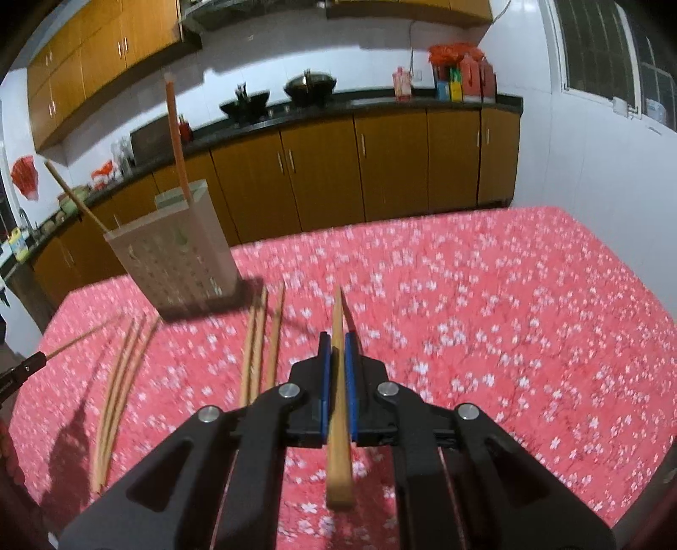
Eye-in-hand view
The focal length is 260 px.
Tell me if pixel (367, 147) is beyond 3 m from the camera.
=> no
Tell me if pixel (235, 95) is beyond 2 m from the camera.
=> no
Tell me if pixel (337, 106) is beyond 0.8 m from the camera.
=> yes
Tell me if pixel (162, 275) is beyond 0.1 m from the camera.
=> yes
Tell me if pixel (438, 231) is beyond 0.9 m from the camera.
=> no
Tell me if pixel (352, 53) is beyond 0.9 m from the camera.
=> yes
